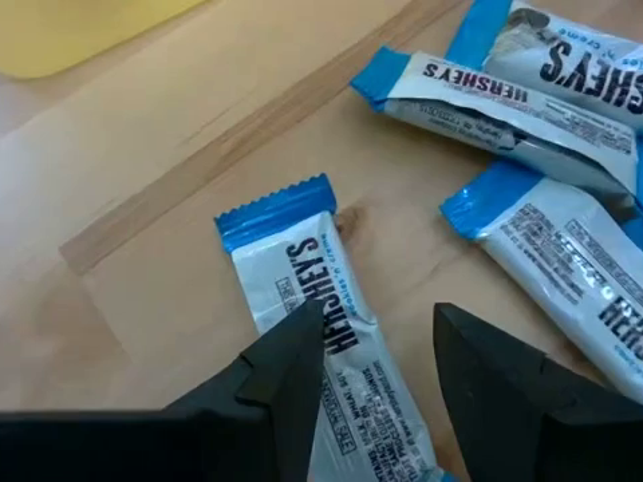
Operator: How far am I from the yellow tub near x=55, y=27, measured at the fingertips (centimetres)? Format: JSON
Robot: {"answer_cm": 12.6}
